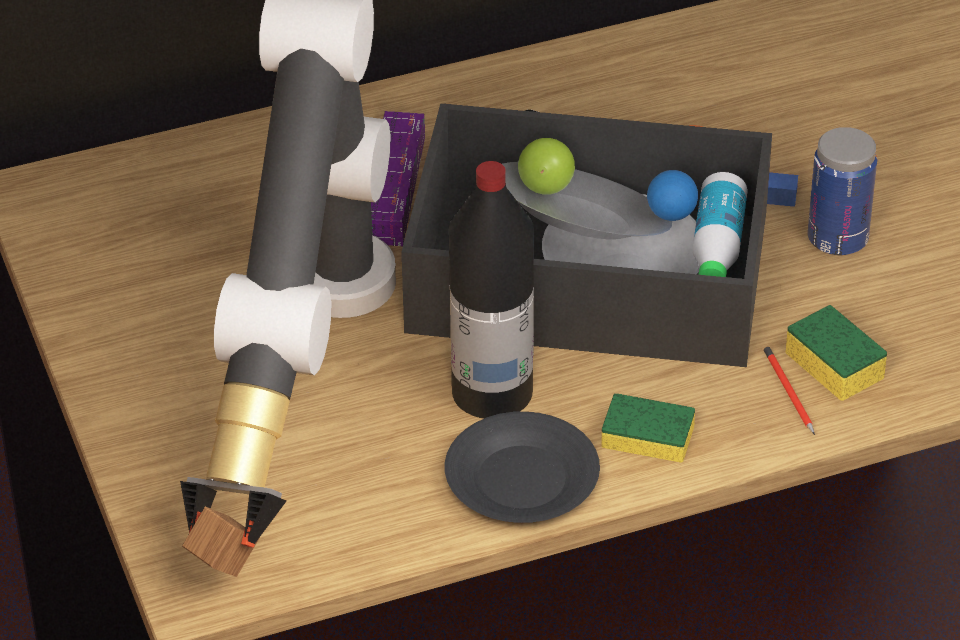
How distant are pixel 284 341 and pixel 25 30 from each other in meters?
0.699

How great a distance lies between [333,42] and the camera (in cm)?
298.3

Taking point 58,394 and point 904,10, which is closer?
point 58,394

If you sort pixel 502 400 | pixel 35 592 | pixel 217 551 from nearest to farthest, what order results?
pixel 217 551 < pixel 502 400 < pixel 35 592

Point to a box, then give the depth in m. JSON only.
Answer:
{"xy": [399, 177], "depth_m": 3.409}

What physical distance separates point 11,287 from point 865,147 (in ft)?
3.594

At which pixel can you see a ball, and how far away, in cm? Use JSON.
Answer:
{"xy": [672, 195], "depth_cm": 325.9}

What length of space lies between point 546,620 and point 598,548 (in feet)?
0.524

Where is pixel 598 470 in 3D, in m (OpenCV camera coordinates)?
(0.124, 0.157, 3.085)

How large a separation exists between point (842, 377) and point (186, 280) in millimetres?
749

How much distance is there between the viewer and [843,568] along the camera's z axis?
4282 mm

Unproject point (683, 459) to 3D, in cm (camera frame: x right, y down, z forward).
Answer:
(21.5, 14.7, 311.8)

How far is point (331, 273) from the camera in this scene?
3276 mm

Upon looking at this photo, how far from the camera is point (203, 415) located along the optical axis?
125.14 inches

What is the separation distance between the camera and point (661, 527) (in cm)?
434.4

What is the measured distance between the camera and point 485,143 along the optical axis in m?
3.396

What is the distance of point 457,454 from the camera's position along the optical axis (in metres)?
3.109

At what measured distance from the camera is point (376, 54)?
3642mm

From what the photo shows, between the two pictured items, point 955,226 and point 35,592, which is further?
point 35,592
